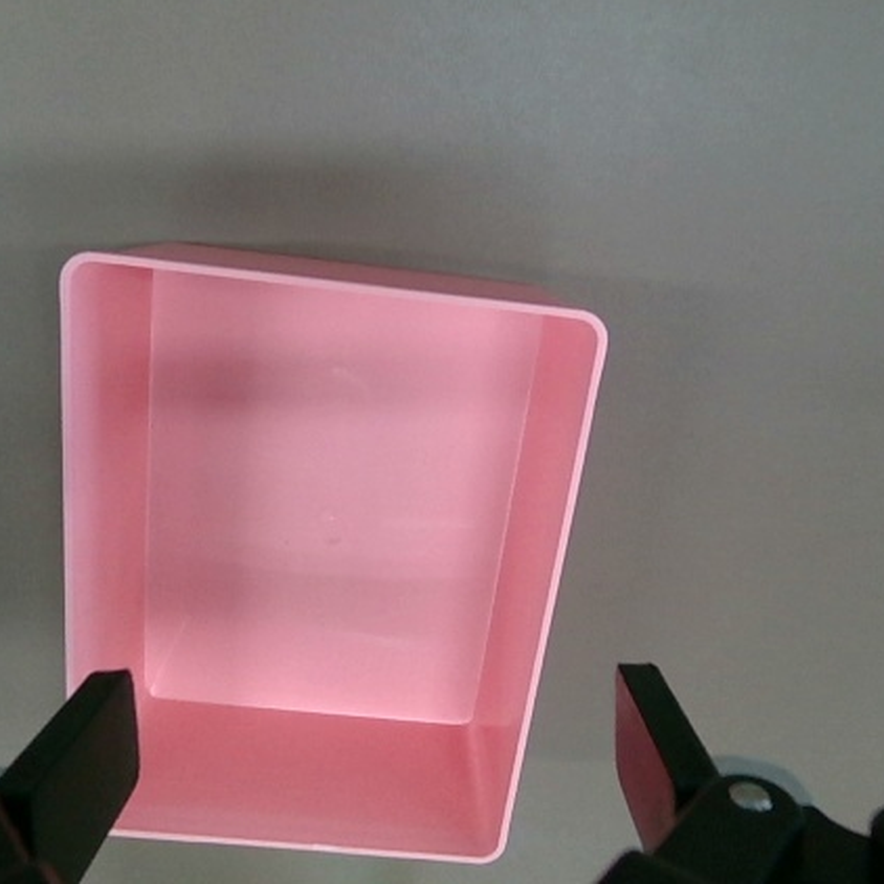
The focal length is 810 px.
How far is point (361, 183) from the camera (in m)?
0.434
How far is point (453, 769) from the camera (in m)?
0.513
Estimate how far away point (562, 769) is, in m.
0.564
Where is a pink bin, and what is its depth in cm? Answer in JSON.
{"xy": [325, 455], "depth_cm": 48.4}
